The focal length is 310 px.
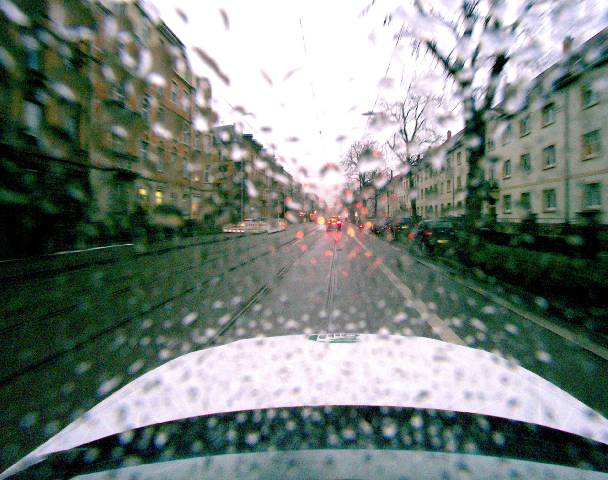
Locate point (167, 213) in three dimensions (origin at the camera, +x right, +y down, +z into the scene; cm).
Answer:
(-962, -199, 2334)

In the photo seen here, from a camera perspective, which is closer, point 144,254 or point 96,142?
point 144,254

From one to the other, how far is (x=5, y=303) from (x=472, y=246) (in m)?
11.8

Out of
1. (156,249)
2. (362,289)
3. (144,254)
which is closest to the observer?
(362,289)

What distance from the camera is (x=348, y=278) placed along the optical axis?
7.99 m

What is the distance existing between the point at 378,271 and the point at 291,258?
13.0 ft

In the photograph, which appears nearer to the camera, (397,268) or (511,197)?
(397,268)

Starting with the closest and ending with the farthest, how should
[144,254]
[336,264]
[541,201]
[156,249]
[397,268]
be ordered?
1. [397,268]
2. [336,264]
3. [144,254]
4. [156,249]
5. [541,201]

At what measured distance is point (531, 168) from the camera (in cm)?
2199

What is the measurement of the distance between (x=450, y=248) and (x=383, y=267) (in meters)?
3.65

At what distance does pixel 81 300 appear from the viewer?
20.8ft

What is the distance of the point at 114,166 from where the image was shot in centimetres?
2366

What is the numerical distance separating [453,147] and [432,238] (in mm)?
5767

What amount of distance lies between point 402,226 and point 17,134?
22.8m

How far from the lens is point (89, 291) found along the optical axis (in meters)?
7.02

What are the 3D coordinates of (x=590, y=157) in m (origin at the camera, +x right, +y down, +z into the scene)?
(17.01, -4.78, 16.83)

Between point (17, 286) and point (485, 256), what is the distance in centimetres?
1146

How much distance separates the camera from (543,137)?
20630mm

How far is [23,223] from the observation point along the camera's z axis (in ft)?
39.4

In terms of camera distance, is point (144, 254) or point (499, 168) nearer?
point (144, 254)

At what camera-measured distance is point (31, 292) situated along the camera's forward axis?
6901 millimetres

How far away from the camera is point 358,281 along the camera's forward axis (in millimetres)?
7616

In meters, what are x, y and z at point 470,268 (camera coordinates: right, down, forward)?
(5.00, 0.84, 9.02)
